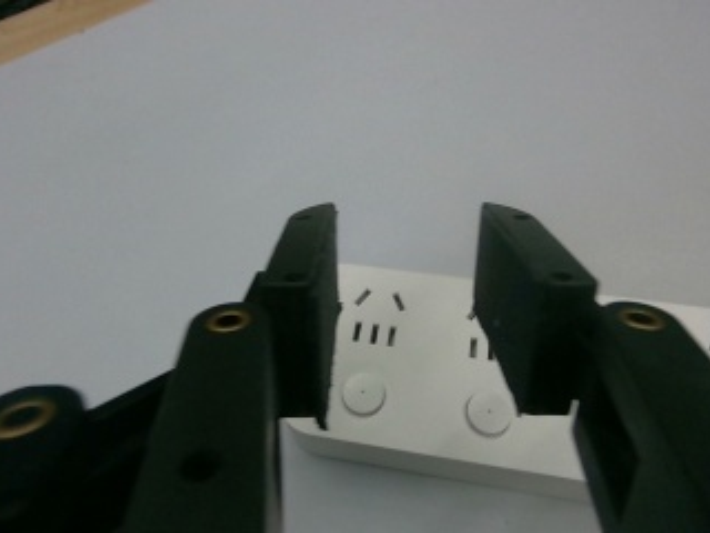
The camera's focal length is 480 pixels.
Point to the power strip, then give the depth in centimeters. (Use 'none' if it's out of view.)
(x=427, y=389), 16.4cm

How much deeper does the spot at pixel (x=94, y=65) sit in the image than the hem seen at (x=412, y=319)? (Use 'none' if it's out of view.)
none

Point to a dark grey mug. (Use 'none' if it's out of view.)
none

